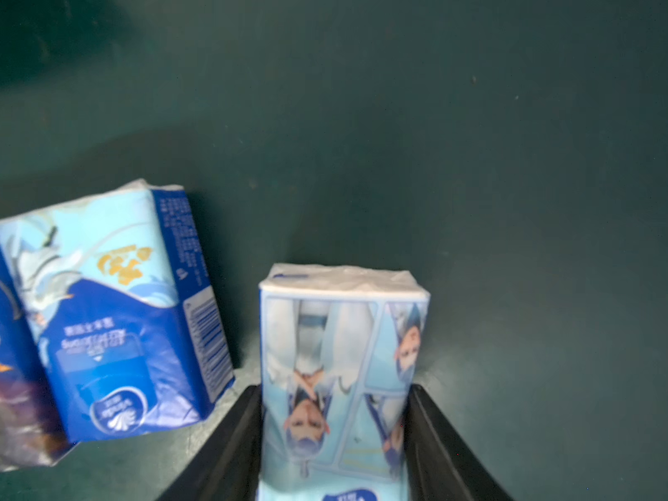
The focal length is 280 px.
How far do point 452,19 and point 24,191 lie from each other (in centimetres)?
17.7

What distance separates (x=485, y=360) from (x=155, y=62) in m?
0.167

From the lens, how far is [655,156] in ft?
0.338

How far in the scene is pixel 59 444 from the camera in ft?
0.311

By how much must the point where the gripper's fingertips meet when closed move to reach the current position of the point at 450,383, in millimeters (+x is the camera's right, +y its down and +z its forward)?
(50, 1, 21)

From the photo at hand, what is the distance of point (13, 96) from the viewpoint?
0.345 ft

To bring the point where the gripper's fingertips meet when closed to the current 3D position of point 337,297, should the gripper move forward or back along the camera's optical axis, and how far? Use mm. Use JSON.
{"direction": "back", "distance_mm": 21}

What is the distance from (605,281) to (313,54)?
13.3 cm

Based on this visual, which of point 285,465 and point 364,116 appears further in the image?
point 364,116

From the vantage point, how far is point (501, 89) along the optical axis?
101 millimetres

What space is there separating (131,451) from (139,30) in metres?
0.165

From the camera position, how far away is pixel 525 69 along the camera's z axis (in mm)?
100

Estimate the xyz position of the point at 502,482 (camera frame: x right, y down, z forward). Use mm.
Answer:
(70, 90, 121)

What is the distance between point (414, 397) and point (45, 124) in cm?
16.7

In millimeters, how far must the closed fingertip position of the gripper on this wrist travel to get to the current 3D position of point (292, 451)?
19

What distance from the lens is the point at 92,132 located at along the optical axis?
10.6 centimetres

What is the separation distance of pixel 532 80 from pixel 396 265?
7.7 centimetres

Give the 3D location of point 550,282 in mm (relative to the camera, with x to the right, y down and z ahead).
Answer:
(81, 11, 110)

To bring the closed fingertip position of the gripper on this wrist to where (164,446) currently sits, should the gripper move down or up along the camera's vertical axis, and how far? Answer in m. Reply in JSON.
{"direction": "down", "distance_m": 0.033}

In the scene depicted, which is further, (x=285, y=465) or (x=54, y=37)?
(x=54, y=37)

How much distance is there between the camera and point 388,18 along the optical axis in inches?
3.91

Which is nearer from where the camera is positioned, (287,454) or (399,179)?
(287,454)

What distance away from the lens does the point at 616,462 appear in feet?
0.390

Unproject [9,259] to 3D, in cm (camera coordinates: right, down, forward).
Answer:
(-10.3, 0.3, 8.4)

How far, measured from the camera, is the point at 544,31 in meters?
0.099
